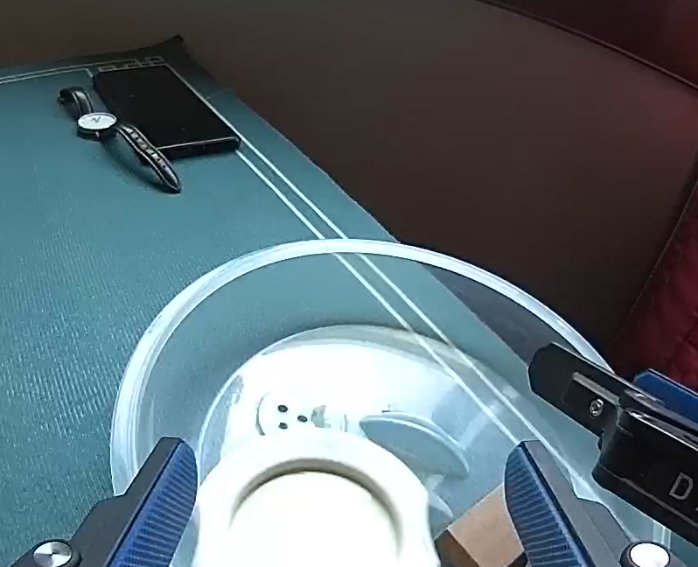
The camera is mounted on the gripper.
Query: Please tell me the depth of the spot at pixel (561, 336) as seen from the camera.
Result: 10.3 in
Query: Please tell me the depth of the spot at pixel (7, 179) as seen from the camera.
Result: 11.8 in
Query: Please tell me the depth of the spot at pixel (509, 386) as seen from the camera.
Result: 10.6 in
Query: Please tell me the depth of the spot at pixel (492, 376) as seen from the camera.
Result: 10.7 in
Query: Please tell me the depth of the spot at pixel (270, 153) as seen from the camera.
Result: 15.4 in
